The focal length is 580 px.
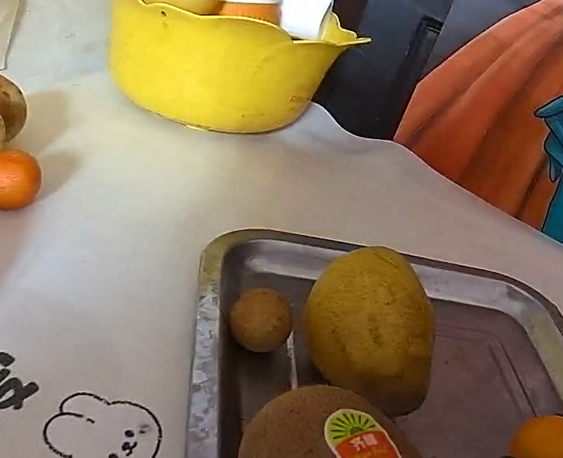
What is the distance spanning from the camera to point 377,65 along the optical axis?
29.49 inches

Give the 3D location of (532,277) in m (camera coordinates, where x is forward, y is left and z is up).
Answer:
(0.402, -0.187, -0.032)

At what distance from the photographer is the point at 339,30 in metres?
0.48

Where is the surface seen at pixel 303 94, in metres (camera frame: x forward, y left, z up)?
(0.442, -0.015, 0.105)

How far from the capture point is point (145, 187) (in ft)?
1.12

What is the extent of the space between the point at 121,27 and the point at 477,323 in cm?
31.7

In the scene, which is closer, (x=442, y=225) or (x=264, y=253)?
(x=264, y=253)

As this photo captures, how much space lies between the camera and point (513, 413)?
0.25 meters

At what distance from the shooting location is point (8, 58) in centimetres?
39.1

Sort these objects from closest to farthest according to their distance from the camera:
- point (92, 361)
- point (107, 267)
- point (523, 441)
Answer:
1. point (523, 441)
2. point (92, 361)
3. point (107, 267)

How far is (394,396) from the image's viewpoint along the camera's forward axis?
206 mm

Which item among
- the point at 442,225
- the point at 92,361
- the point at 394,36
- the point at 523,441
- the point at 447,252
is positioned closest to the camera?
the point at 523,441

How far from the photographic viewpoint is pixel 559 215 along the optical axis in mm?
752

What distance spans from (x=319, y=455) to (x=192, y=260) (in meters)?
0.17

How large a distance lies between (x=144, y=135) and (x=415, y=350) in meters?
0.27

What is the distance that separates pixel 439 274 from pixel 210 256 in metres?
0.13

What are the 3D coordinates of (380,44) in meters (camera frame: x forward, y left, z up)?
(0.737, -0.125, 0.250)

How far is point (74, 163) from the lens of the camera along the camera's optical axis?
341 millimetres

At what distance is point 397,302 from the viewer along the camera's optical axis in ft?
0.70

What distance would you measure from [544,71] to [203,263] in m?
0.60

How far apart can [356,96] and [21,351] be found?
64.7cm

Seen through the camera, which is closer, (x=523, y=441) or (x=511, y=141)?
(x=523, y=441)

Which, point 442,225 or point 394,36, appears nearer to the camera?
point 442,225
